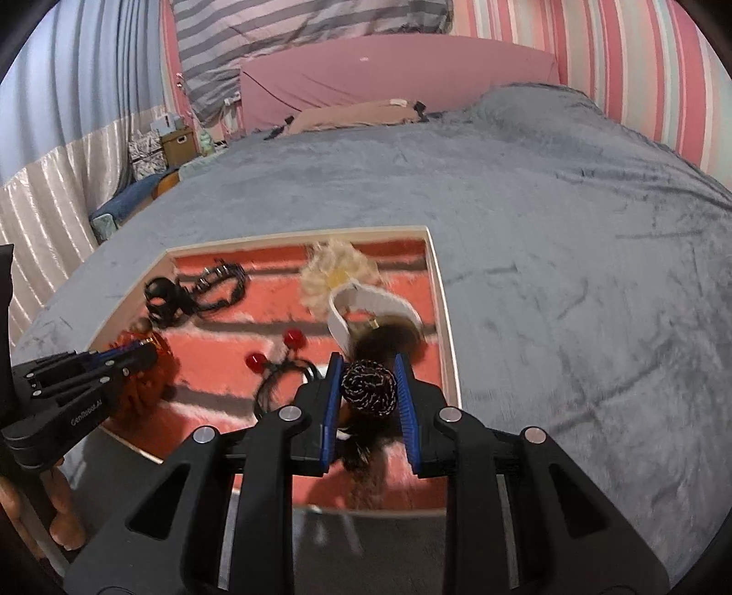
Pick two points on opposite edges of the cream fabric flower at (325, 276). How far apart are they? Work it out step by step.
Physical span ≈ 6.3 cm
Opposite edges: (301, 291), (364, 254)
Span in pixels = sqrt((364 - 301)^2 + (291 - 254)^2) = 73 px
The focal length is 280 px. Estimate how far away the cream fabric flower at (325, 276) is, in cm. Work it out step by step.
Depth = focal length * physical span / span in pixels = 280 * 6.3 / 73 = 24.2 cm
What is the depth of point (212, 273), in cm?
27.9
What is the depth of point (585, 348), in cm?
17.2
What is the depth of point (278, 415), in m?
0.074
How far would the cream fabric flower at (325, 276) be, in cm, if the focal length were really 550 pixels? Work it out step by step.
Depth = focal length * physical span / span in pixels = 550 * 6.3 / 73 = 47.5 cm
